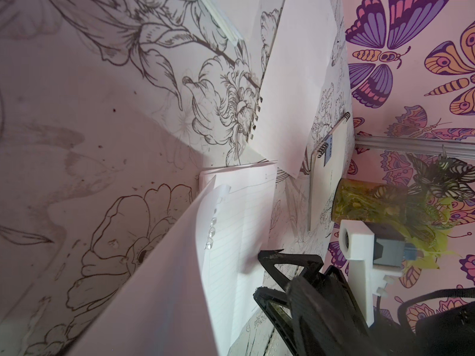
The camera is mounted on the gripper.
fingertips to the page at (294, 77), forward component along the approach axis only in cm? A rough figure will do. Use a full sentence.
Projected onto the approach axis, the distance from the fingertips to the page at (294, 77) comes to 22 cm.
The gripper must shift which way to line up with the page at (294, 77), left or right? Use a full sentence.
Horizontally, the page at (294, 77) is offset from the gripper to the right.
wrist camera vertical offset from the gripper's centerline to the page at (294, 77)
(Unit: cm) A rough figure will do. Use a full sentence.
In the gripper's frame, the page at (294, 77) sits relative to its pointing line, up or down, at 8 cm up.
